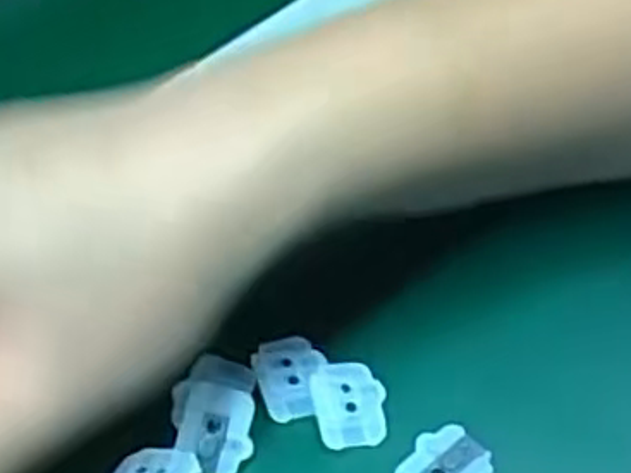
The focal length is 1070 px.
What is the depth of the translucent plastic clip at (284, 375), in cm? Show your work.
Opposite edges: (289, 337), (289, 423)
Real span ~ 2.1 cm
Span in the image = 423 - 337 = 86 px
Distance from the camera = focal length * real span / span in the image = 1070 * 2.1 / 86 = 26.1 cm
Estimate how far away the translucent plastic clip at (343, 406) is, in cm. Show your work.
Opposite edges: (343, 362), (343, 451)
Real span ~ 2.1 cm
Span in the image = 451 - 362 = 89 px
Distance from the camera = focal length * real span / span in the image = 1070 * 2.1 / 89 = 25.2 cm
